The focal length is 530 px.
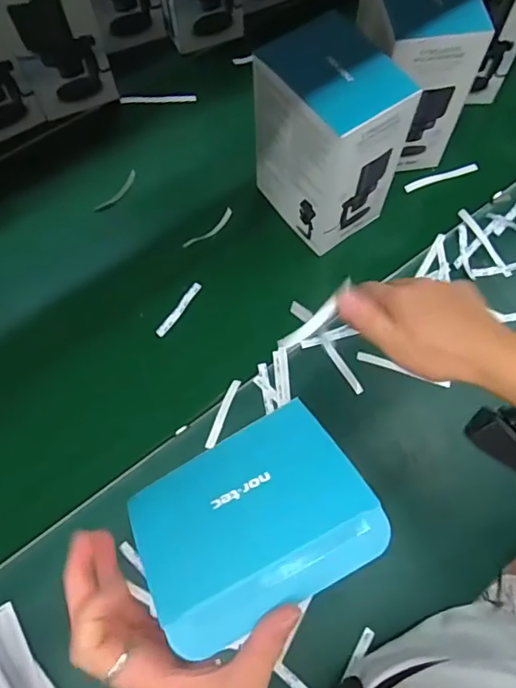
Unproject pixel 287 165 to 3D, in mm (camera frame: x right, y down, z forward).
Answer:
(37, -219, 649)

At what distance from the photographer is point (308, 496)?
34.8 centimetres

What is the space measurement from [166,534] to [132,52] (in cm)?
83.1

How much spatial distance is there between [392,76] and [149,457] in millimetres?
503

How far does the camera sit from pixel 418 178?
783 millimetres

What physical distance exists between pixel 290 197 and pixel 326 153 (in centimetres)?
14.3

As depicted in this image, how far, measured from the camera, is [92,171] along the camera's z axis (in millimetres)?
828

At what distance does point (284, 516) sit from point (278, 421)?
0.08m

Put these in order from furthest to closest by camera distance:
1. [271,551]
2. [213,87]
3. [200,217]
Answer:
[213,87] → [200,217] → [271,551]

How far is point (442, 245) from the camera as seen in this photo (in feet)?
2.40

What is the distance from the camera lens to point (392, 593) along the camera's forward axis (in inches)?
23.32

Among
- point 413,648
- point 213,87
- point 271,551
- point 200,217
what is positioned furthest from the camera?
point 213,87

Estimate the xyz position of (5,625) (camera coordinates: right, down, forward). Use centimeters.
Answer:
(-26.0, 29.1, 57.0)

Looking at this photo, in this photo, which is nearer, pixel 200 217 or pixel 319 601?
pixel 319 601

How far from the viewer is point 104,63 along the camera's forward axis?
0.77 meters

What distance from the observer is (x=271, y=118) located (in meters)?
0.62

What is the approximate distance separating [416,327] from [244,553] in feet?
0.65

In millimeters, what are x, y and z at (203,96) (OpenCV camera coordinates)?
(-85, -394, 845)

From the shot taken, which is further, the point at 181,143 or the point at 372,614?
the point at 181,143

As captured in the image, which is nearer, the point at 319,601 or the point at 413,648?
the point at 413,648

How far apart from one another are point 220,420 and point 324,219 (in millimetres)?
282

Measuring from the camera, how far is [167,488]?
380mm

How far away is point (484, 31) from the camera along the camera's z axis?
58.2 cm
